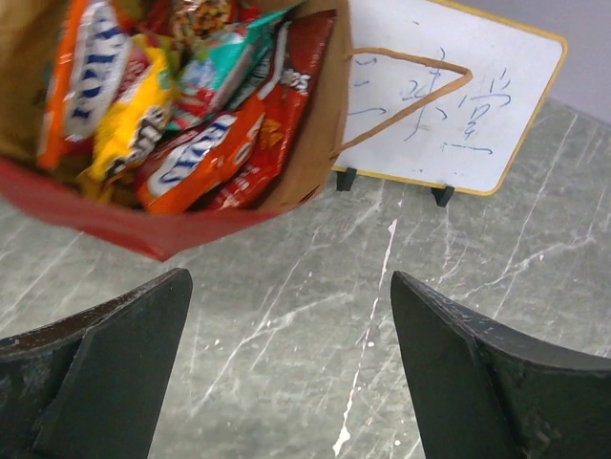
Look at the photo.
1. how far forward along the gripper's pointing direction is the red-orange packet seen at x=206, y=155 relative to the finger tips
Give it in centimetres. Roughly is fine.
15 centimetres.
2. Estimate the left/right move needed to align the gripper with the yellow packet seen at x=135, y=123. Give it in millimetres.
Left by 128 millimetres.
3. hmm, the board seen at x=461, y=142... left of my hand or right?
Right.
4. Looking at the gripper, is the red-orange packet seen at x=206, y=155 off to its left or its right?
Left.
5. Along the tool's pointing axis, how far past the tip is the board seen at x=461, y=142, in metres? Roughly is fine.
0.33 metres.
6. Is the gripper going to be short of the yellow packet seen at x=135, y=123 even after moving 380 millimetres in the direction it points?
No.
